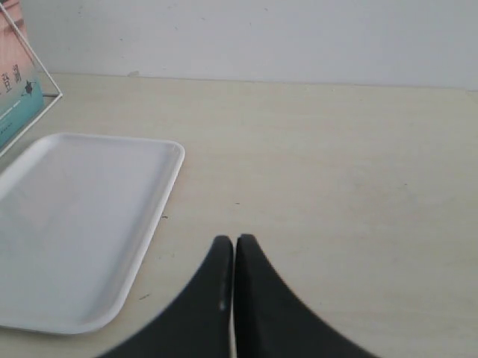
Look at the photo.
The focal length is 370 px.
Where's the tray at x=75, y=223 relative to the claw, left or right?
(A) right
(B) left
B
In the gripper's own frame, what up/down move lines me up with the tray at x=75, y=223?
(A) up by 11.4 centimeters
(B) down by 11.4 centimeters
B
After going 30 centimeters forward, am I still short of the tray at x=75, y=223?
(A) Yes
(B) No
B
